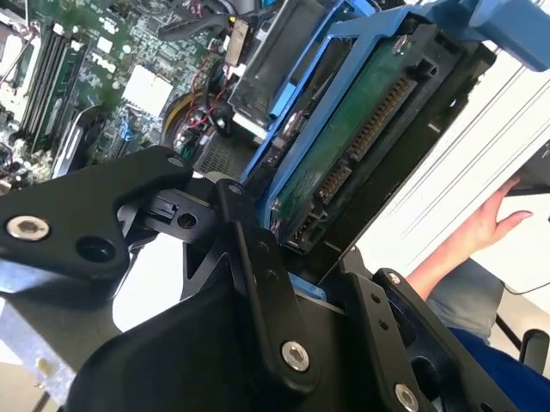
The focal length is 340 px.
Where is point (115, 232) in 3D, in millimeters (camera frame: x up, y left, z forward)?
(-6, 36, 77)

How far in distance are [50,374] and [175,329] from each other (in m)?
0.023

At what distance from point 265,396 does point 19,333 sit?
0.048 m

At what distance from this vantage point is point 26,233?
0.218 ft

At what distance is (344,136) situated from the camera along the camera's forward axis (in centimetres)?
11.2

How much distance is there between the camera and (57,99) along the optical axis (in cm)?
38.2

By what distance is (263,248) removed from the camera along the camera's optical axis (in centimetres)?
9.3

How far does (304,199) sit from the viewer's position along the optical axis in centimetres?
11.7

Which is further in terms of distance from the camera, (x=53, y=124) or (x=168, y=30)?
(x=53, y=124)

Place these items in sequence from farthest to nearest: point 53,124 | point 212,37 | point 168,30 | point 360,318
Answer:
1. point 53,124
2. point 212,37
3. point 168,30
4. point 360,318

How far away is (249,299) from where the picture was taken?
7.6 cm

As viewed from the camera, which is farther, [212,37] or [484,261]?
[484,261]

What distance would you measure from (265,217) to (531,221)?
0.625 meters

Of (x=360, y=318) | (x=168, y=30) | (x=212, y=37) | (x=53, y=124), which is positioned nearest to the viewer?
(x=360, y=318)

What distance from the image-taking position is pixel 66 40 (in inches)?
13.99

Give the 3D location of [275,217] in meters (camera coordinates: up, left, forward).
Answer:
(-0.005, -0.001, 0.132)

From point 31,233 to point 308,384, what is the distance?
0.062 m

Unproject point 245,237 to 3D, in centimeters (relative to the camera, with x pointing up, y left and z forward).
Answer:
(-0.9, 0.8, 9.3)

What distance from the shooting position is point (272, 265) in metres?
0.089

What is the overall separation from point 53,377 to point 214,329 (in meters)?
0.030

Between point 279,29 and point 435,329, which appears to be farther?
point 279,29

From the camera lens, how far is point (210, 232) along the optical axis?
0.369 feet

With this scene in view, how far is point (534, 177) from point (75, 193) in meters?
0.636
